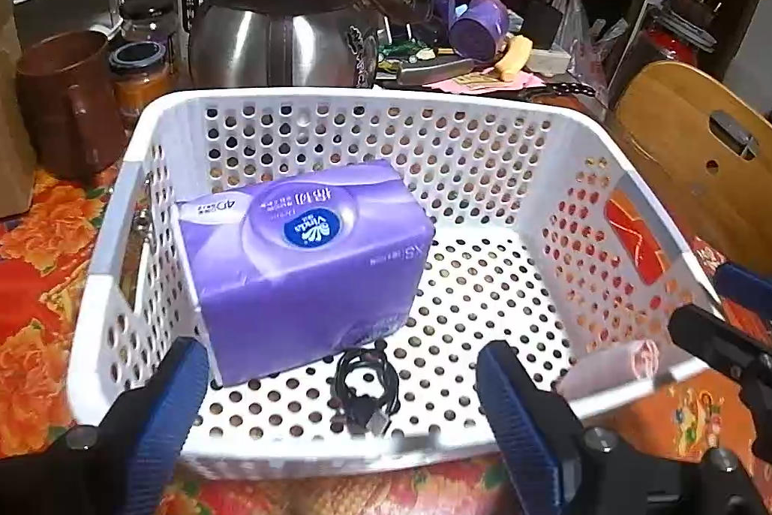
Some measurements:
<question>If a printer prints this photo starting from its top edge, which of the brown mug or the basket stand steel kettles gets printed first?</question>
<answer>the basket stand steel kettles</answer>
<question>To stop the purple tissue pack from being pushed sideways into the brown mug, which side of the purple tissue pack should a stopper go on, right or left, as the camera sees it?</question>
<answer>left</answer>
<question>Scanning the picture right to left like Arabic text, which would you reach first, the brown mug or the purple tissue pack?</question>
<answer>the purple tissue pack</answer>
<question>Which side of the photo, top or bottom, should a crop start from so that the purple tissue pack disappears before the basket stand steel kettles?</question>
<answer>bottom</answer>
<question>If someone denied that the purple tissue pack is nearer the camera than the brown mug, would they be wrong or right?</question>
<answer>wrong</answer>
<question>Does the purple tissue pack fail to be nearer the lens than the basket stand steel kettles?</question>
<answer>no</answer>
